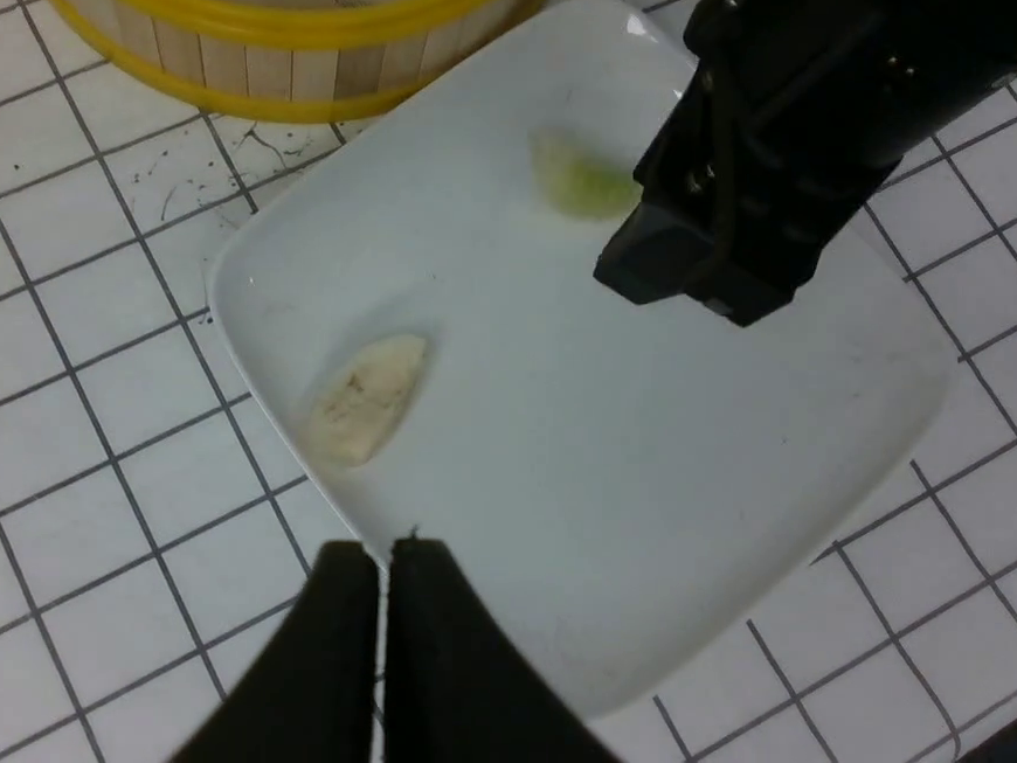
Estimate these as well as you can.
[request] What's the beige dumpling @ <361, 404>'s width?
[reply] 3 cm.
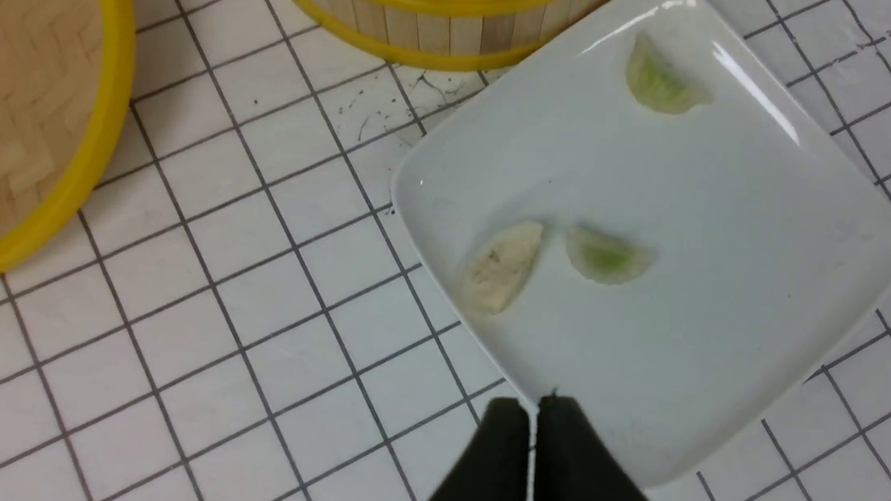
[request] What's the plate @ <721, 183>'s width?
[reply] 24 cm.
